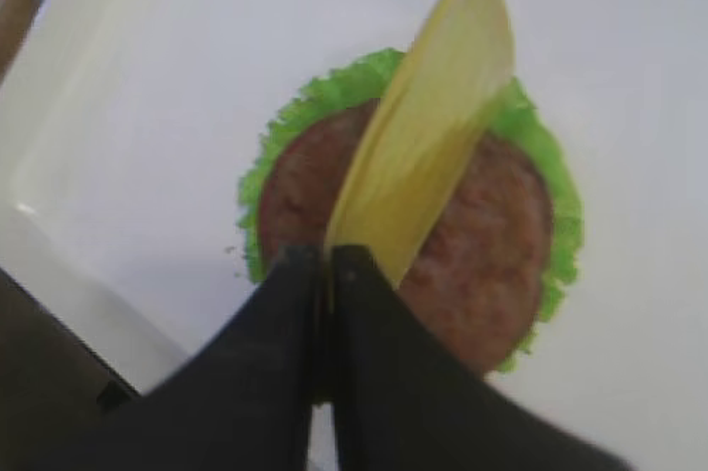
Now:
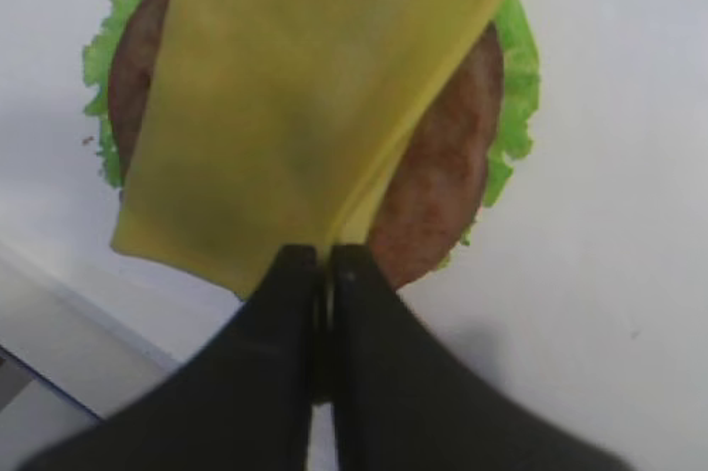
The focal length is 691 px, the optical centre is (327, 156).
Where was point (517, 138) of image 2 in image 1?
[565, 267]
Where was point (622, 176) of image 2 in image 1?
[655, 305]
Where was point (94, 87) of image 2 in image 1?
[246, 206]
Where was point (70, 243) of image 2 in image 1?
[205, 331]
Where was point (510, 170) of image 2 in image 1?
[562, 294]
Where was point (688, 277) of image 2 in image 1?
out of view
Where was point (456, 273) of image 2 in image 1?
[517, 377]
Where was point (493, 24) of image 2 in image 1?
[546, 179]
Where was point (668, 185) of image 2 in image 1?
[694, 315]
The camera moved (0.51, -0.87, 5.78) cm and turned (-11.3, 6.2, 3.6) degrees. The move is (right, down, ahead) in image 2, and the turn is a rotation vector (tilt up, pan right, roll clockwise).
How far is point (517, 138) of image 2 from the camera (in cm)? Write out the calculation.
In image 1: (565, 267)
Lens distortion: small
With the camera's turn undone = (565, 267) rotated by (11.3, -6.2, -3.6) degrees = (484, 116)
Parallax in x = 484 - 517 = -33 px
Pixels from centre = 484 - 327 = 157 px
Depth = (focal length · move right - pixels from centre · move ahead) / parallax = (691 · 0.51 - 157 · 5.78) / (-33) = (352.41 - 907.46) / (-33) = -555.05 / (-33) = 16.8 cm
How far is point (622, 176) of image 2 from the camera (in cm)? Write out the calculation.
In image 1: (655, 305)
Lens distortion: small
With the camera's turn undone = (655, 305) rotated by (11.3, -6.2, -3.6) degrees = (566, 146)
Parallax in x = 566 - 622 = -56 px
Pixels from centre = 566 - 327 = 239 px
Depth = (focal length · move right - pixels from centre · move ahead) / parallax = (691 · 0.51 - 239 · 5.78) / (-56) = (352.41 - 1381.42) / (-56) = -1029.01 / (-56) = 18.4 cm
